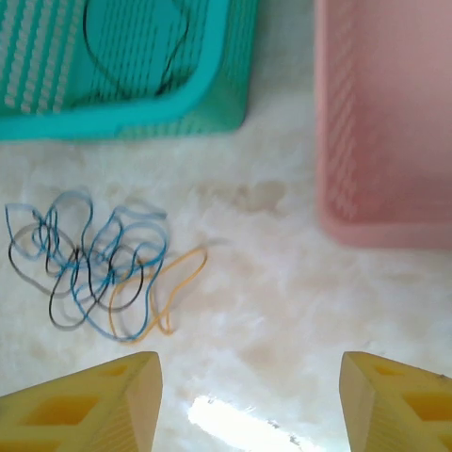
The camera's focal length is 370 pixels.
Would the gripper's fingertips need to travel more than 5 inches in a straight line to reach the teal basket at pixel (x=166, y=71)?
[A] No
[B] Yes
B
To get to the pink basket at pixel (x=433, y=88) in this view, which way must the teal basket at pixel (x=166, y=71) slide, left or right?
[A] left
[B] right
B
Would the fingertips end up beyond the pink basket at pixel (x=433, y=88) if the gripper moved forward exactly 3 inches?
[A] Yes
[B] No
B
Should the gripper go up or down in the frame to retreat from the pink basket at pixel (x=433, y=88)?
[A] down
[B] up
A
